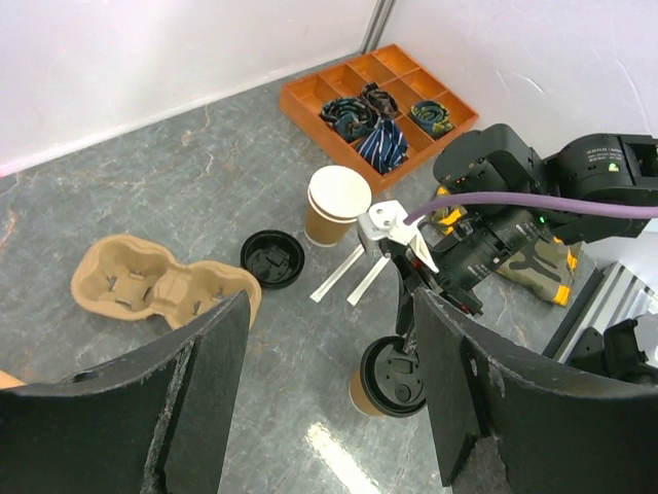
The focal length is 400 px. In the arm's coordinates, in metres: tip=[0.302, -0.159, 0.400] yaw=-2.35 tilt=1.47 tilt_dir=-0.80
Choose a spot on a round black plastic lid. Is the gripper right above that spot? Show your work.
Round black plastic lid: at (392, 380)
Where the gripper would land: (249, 445)
Offset right in the picture ~ 0.140 m
Offset up in the picture ~ 0.057 m
Picture right, in the arm's axes = (cos(yaw), sin(yaw)) = (cos(-2.35), sin(-2.35)) = (-0.703, -0.711)
Picture up, in the arm's axes = (-sin(yaw), cos(yaw)) = (0.711, -0.703)
Move = offset right * picture right + offset up * picture up = 0.140 * (-0.703, -0.711) + 0.057 * (0.711, -0.703) = (-0.058, -0.140) m
Target = tip + move = (0.302, -0.159) + (-0.058, -0.140) = (0.244, -0.299) m
Distance to move = sqrt((-0.058)**2 + (-0.140)**2) = 0.152 m
Lined up (within 0.02 m)? 0.152 >= 0.02, so no
